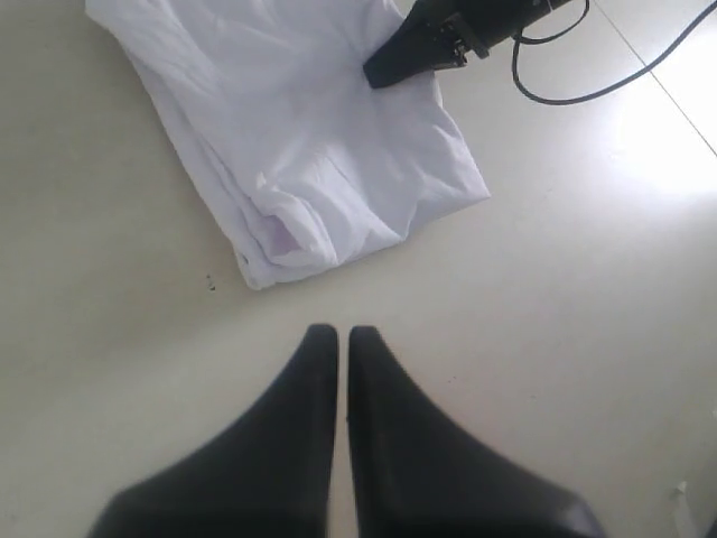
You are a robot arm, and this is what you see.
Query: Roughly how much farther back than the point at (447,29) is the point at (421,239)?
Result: Approx. 7.0 cm
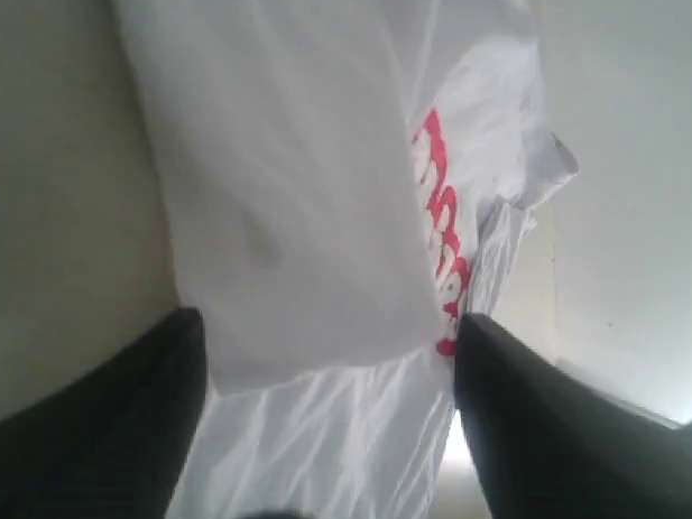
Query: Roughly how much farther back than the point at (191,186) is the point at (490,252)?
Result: Approx. 28.5 cm
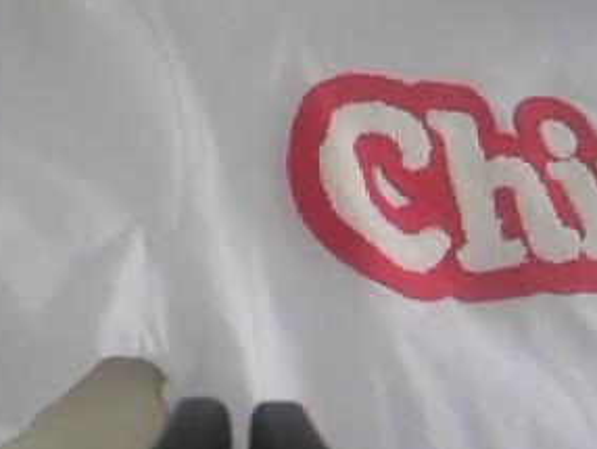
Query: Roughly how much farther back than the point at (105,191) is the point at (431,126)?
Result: Approx. 7.3 cm
